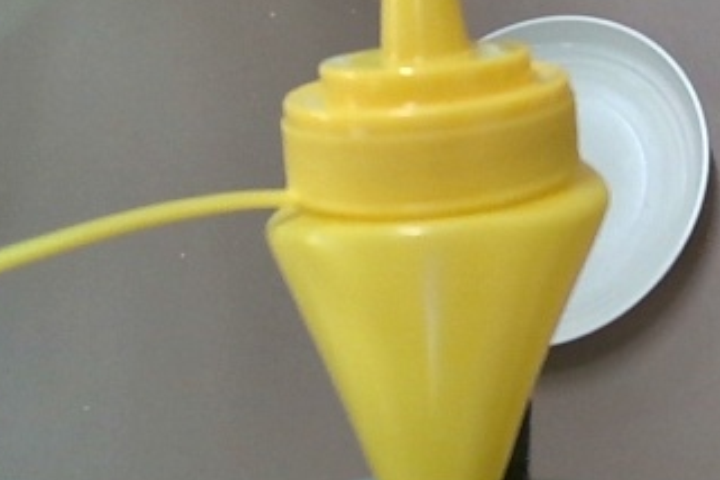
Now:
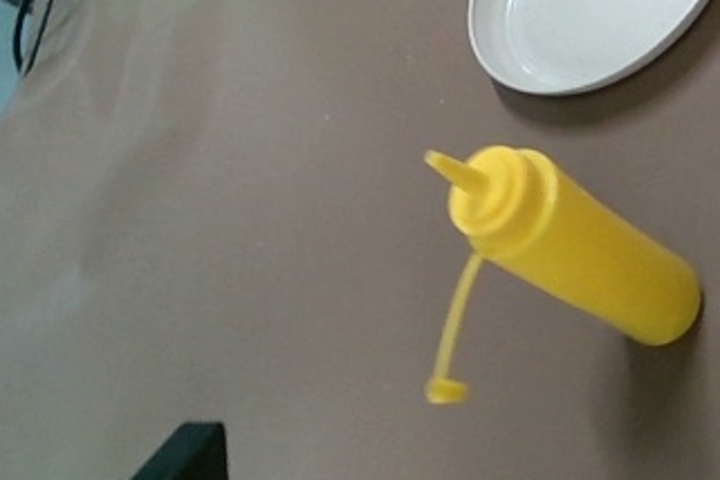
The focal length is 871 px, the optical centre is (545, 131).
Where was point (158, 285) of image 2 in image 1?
out of view
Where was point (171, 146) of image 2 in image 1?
out of view
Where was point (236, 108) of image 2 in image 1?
[64, 202]
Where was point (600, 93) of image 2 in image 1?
hidden
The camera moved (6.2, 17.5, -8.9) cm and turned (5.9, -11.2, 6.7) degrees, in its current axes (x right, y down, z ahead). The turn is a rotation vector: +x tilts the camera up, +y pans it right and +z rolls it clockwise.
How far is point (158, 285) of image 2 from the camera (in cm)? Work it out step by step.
Same point in image 1: out of view, so can't triangulate
Depth ≈ 71.3 cm
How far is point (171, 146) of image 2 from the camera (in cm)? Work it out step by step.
Same point in image 1: out of view, so can't triangulate
Depth ≈ 81.2 cm
